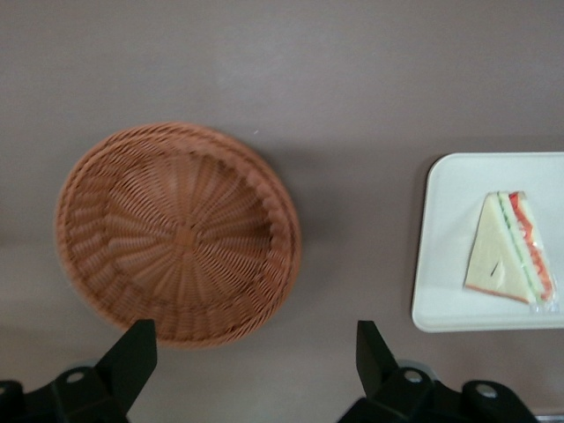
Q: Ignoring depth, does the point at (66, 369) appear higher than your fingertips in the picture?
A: no
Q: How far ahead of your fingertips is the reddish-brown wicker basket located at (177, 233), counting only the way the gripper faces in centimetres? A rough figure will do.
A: about 29 cm
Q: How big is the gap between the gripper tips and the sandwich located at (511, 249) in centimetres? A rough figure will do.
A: about 40 cm
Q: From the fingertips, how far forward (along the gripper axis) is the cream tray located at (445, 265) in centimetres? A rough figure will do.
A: about 31 cm
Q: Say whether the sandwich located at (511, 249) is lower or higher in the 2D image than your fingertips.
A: higher
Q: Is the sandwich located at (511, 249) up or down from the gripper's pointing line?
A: down
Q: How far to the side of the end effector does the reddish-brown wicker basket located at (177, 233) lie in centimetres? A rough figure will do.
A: left by 13 cm
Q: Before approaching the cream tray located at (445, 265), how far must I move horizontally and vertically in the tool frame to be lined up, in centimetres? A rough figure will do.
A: right by 24 cm / down by 7 cm
